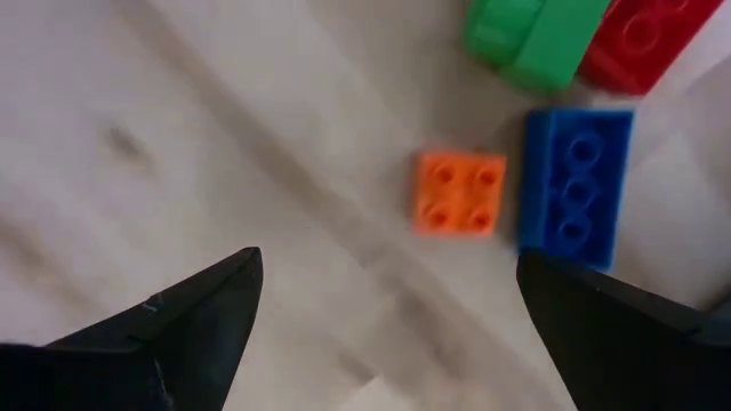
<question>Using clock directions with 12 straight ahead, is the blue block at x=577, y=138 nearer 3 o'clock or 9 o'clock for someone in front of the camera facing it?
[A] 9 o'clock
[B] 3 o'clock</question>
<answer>A</answer>
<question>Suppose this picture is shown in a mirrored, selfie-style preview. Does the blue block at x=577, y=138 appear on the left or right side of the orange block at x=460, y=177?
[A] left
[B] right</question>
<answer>A</answer>
